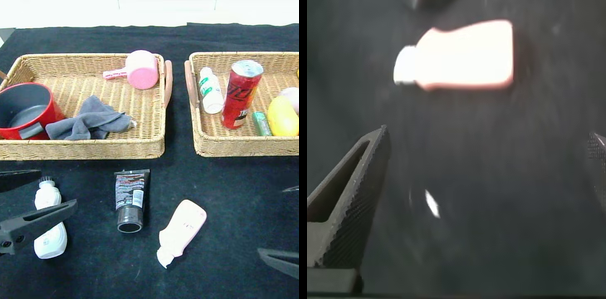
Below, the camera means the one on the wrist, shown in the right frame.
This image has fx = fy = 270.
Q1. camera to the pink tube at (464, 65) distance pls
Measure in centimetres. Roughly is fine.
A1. 25 centimeters.

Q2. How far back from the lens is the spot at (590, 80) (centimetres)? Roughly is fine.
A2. 24 centimeters.

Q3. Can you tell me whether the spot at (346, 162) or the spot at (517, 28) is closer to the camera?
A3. The spot at (346, 162).

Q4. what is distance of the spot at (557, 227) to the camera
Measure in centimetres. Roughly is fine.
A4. 25 centimeters.

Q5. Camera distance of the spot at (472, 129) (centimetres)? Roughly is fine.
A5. 27 centimeters.

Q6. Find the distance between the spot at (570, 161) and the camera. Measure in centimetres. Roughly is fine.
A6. 24 centimeters.

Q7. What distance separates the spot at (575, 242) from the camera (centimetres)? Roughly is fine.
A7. 24 centimeters.

